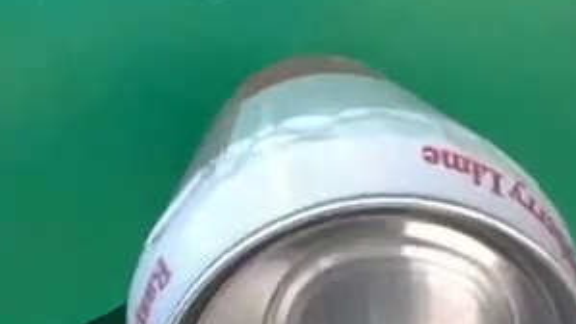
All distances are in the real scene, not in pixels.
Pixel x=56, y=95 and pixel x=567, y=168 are 15.7 cm apart.
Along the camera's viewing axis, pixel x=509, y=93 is 19.0 cm out.
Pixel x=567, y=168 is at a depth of 19.6 cm.
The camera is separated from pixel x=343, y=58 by 18.3 cm.
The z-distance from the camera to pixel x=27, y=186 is 19.6 cm.
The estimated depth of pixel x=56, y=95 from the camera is 18.8 cm.
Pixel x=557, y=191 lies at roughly 19.8 cm from the camera.
